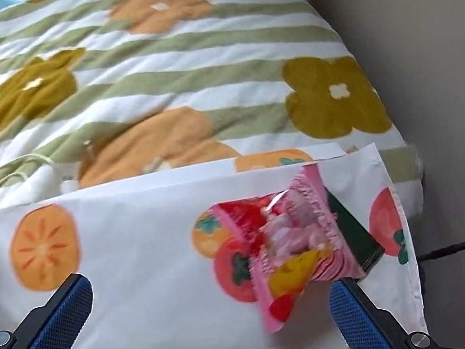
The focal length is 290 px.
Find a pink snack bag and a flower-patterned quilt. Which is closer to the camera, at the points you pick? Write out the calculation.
Pink snack bag: pixel (294, 243), depth ~ 20.8 cm
Flower-patterned quilt: pixel (121, 76), depth ~ 59.5 cm
Comparison: 20.8 < 59.5
Answer: pink snack bag
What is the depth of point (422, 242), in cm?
63.9
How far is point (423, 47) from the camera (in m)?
0.495
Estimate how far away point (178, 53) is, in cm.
63.2
